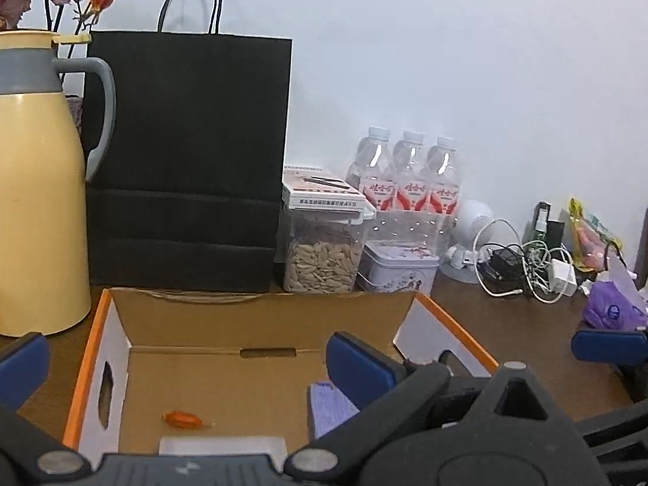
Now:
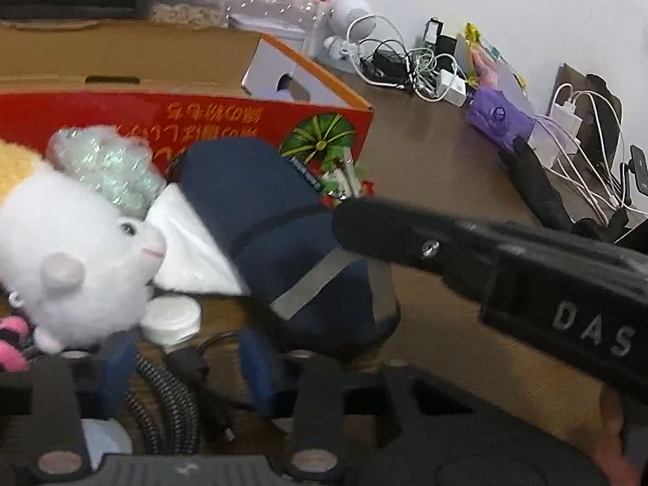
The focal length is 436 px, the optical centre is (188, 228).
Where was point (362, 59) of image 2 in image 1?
[480, 264]
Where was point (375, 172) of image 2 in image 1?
hidden
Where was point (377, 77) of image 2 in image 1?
[496, 281]
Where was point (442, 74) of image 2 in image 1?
[553, 264]
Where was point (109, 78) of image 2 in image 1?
[264, 349]
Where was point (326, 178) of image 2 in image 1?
out of view
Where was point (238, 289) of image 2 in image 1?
out of view
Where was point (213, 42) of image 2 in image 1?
[369, 307]
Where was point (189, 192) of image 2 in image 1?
out of view
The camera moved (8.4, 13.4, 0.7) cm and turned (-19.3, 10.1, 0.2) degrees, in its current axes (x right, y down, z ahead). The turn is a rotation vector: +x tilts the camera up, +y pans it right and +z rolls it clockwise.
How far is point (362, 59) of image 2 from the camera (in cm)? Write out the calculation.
Match in image 1: (480, 264)
Lens distortion: too large to triangulate
Depth ≈ 69.5 cm
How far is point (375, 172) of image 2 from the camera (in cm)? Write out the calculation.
Match in image 1: hidden, so can't triangulate
Depth ≈ 36.5 cm
